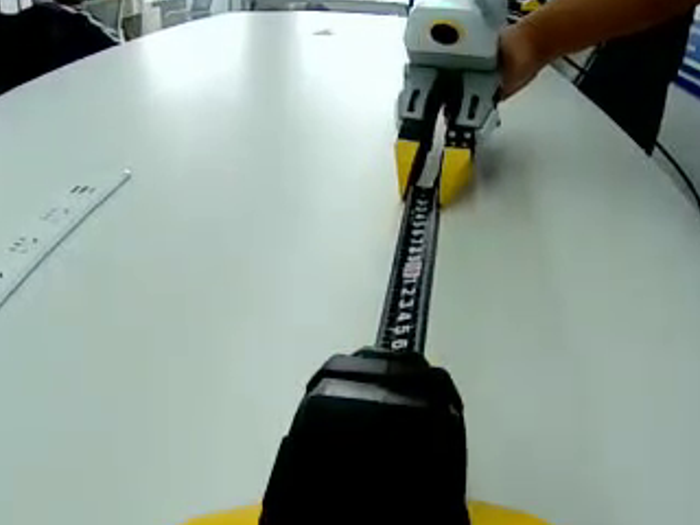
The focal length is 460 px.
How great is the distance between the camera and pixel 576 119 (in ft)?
2.061

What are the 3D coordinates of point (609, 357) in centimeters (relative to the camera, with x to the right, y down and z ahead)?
(14.6, 5.2, 22.8)

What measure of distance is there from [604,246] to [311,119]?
339 millimetres

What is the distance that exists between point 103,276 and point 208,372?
11.4cm

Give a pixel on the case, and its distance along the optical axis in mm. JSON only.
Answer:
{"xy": [366, 491], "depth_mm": 88}

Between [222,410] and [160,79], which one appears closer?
[222,410]

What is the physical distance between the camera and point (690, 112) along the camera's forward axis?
1809mm

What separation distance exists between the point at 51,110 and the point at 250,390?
65.0 cm

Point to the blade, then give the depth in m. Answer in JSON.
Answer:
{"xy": [414, 254], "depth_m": 0.289}

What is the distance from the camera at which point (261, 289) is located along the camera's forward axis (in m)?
0.262

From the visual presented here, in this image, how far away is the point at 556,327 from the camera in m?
0.247

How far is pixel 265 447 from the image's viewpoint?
0.590 ft

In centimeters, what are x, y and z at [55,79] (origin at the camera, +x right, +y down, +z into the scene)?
(-64.1, -40.5, 80.1)

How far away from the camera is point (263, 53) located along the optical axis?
2.838ft

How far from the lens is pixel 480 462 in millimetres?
177

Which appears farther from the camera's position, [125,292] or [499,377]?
[125,292]

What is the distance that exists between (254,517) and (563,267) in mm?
269

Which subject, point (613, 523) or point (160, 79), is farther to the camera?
point (160, 79)

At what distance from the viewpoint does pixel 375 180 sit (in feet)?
1.264
